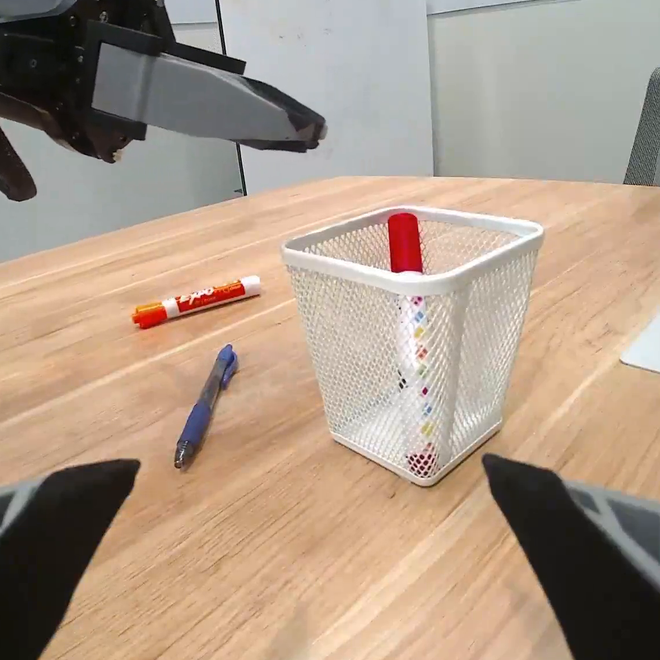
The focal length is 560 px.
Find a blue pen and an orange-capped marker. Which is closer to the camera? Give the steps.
Blue pen: at (225, 366), depth ≈ 38.5 cm
Orange-capped marker: at (245, 286), depth ≈ 52.1 cm
Compare the depths: 38.5 < 52.1
Closer to the camera: blue pen
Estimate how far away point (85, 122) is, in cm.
23.1
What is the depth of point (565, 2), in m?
2.29
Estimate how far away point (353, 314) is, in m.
0.24
